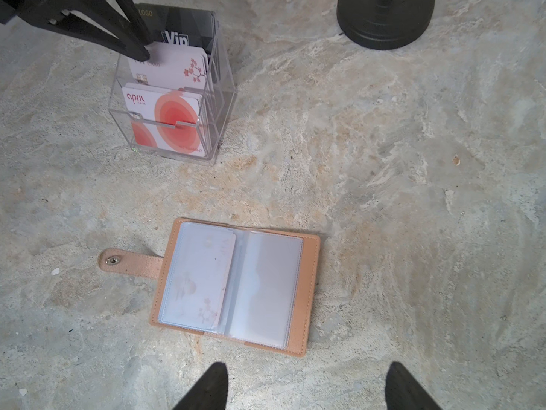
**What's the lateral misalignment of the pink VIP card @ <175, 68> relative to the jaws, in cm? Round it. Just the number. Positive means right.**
-13

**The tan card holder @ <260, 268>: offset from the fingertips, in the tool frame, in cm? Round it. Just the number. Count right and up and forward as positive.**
[-5, -6, 15]

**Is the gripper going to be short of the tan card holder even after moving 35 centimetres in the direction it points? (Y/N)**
N

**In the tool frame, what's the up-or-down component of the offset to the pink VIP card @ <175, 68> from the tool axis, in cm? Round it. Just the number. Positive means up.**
11

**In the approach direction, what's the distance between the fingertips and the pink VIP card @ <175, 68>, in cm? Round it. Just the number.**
23

